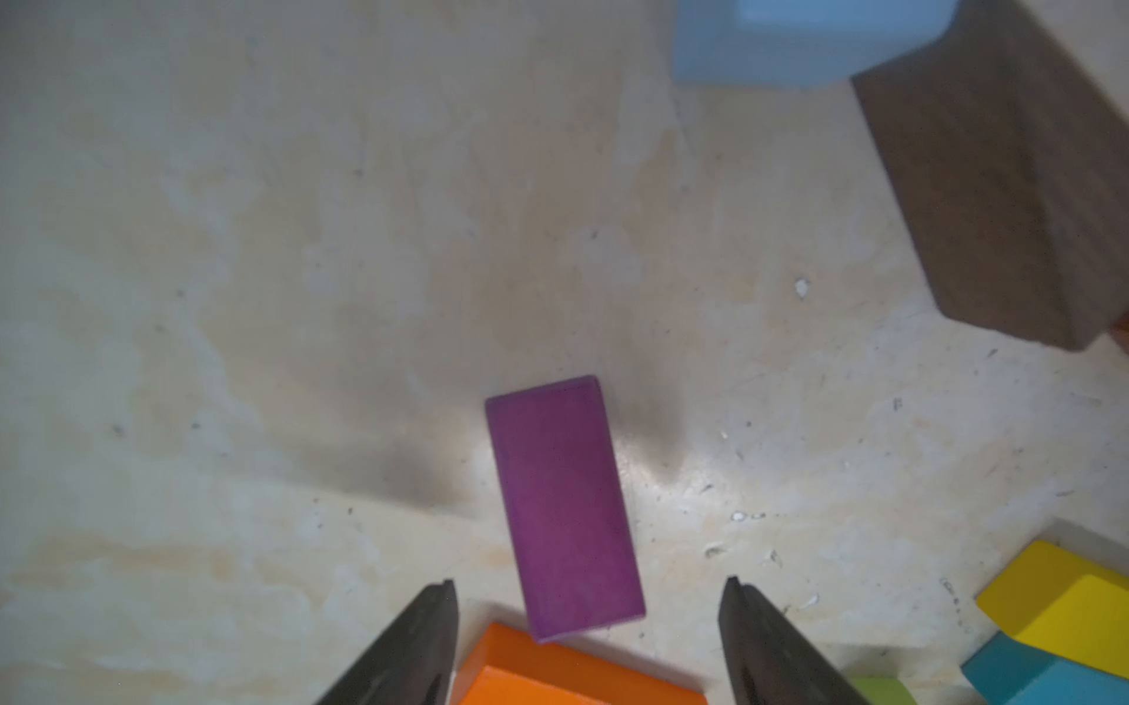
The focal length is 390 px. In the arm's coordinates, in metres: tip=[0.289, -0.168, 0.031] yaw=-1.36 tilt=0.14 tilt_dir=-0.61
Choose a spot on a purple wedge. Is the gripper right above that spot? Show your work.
Purple wedge: pixel (565, 507)
Where the gripper would land: (579, 597)
Offset right in the picture ≈ -0.003 m
Offset up in the picture ≈ 0.019 m
Picture right, in the arm's axes = (cos(yaw), sin(yaw)) = (cos(-1.36), sin(-1.36)) = (0.209, -0.978)
Picture up, in the arm's axes = (-sin(yaw), cos(yaw)) = (0.978, 0.209)
Move = offset right · picture right + offset up · picture up = -0.003 · (0.209, -0.978) + 0.019 · (0.978, 0.209) = (0.018, 0.007) m
Goal = tip + move = (0.289, -0.168) + (0.018, 0.007) = (0.307, -0.161) m
Distance to move = √(0.018² + 0.007²) = 0.019 m
Lined up (within 0.02 m)? 0.019 < 0.02, so yes
